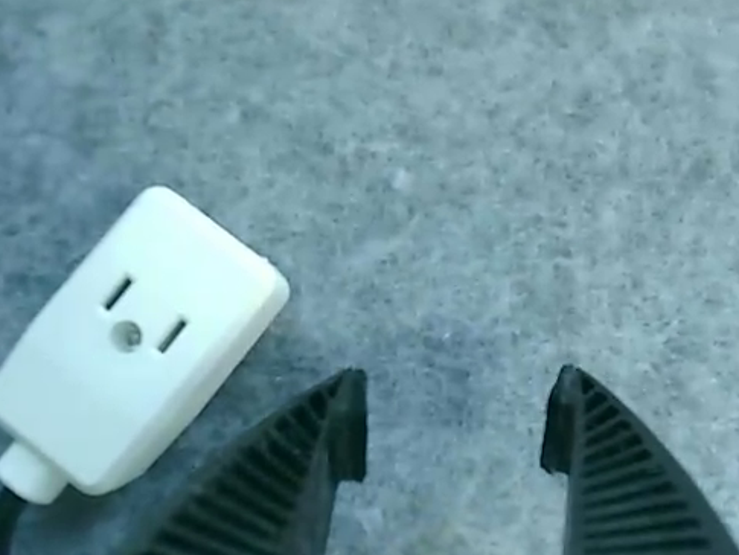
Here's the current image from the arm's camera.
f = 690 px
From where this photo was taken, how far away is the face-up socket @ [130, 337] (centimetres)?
12.6 cm
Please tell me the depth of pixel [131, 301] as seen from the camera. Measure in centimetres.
12.2 cm
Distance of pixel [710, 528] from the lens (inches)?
3.3 in
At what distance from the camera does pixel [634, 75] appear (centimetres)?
15.1 cm
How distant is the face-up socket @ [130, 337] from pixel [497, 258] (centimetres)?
7.2 cm
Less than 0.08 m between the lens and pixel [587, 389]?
No
